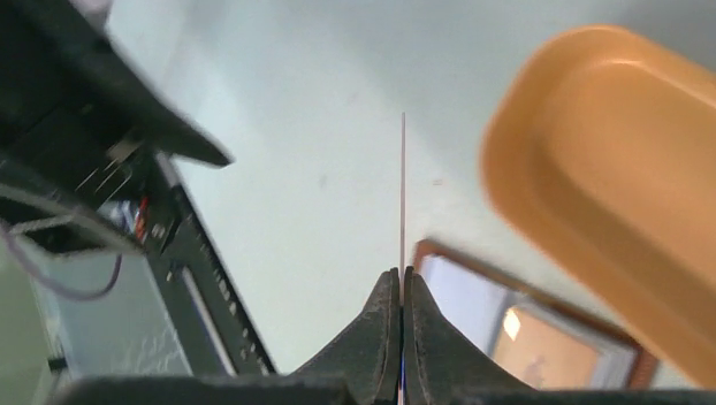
The surface at <251, 369> vs the surface at <86, 58>, which is nearer the lens?

The surface at <86, 58> is closest.

Where along the depth axis is the surface at <329, 276>, counting from the camera?

Maybe 40.2 cm.

Estimate the real-world distance between the surface at <617, 330> and the surface at <78, 365>.

About 87.4 cm apart.

i need the depth for the surface at <405, 15>

Its depth is about 34.4 cm.

How far away from the viewer does the surface at <617, 330> sit?

23.9 cm, roughly.

the depth at the surface at <51, 379>?

Approximately 89.6 cm.

what depth is the surface at <78, 365> at

Its depth is about 84.9 cm.

How long would a straight line from the surface at <405, 15> to the surface at <86, 58> be?

Around 19.6 cm, point to point.

